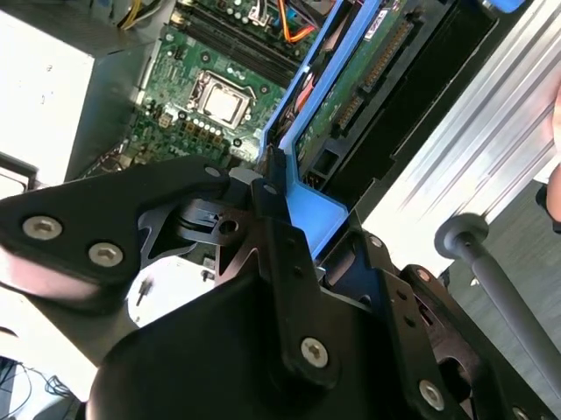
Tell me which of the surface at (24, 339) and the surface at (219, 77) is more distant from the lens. surface at (219, 77)
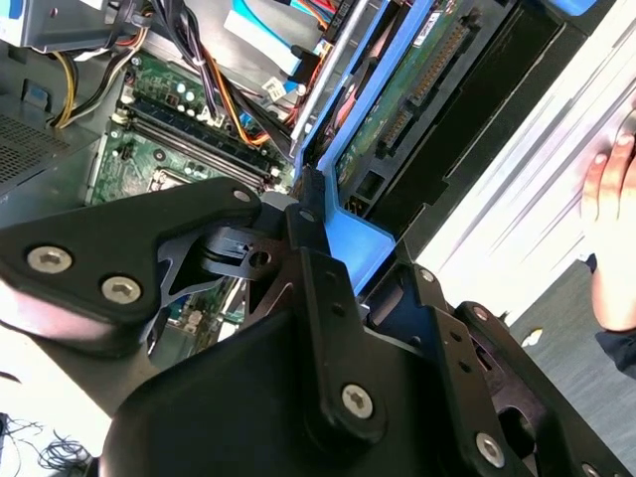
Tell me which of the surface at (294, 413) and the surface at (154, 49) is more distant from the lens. surface at (154, 49)
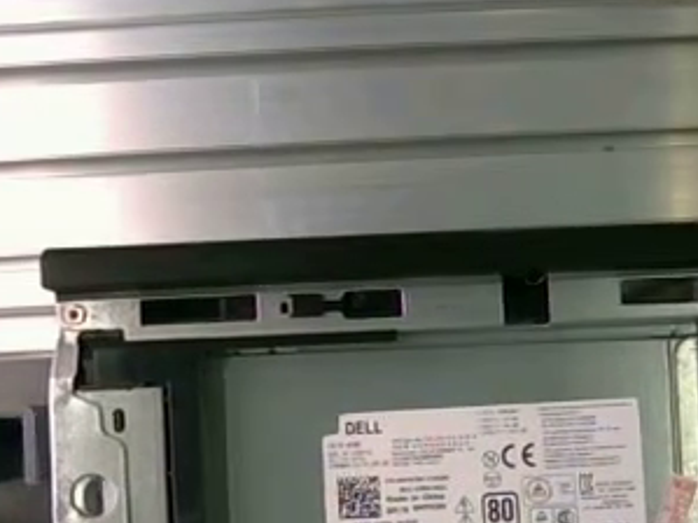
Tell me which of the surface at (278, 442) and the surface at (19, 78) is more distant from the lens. surface at (19, 78)
